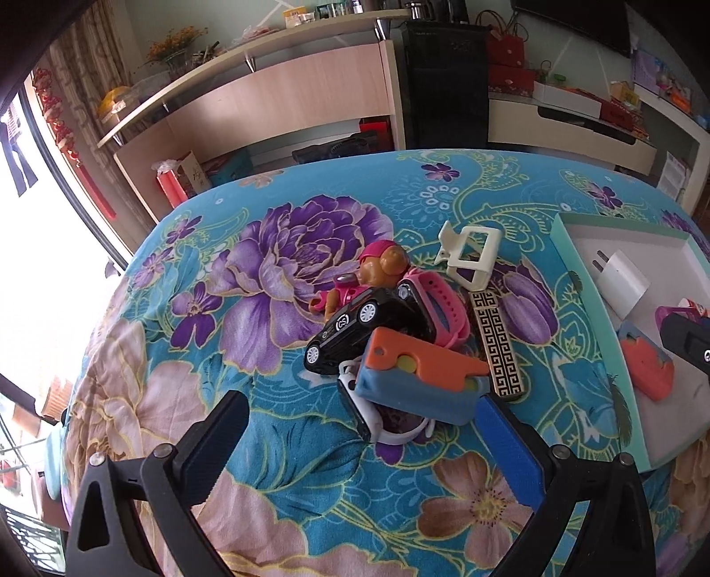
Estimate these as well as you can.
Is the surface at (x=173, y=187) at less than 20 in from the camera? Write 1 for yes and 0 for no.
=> 0
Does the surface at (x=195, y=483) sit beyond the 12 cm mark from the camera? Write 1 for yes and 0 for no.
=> 0
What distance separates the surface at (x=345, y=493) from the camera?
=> Around 13.1 cm.
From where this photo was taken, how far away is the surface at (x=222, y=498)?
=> Around 13.4 cm.
